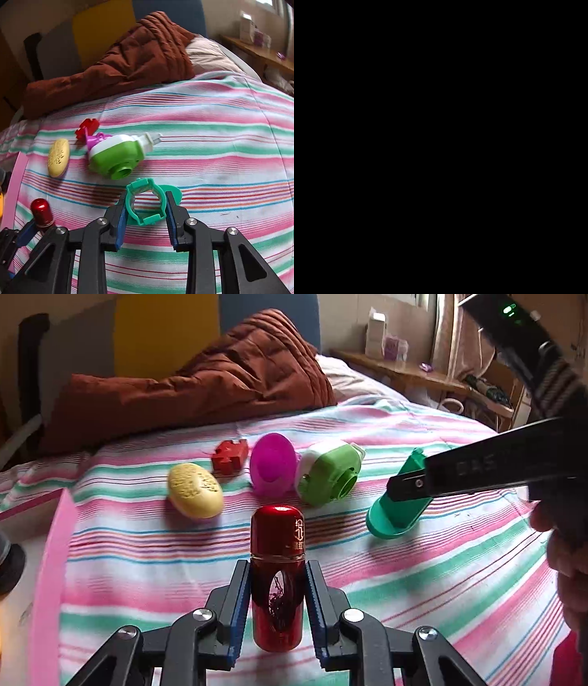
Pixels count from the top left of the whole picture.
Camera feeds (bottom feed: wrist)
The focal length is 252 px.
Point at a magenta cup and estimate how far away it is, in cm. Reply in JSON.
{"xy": [271, 469], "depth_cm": 21.4}
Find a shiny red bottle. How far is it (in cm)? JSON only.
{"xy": [278, 529], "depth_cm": 10.4}
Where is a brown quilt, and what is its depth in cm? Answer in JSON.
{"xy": [200, 386], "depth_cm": 29.7}
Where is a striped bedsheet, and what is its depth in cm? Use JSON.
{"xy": [425, 582], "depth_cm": 15.2}
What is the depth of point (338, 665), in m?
0.063
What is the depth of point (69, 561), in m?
0.141
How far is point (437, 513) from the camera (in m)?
0.209
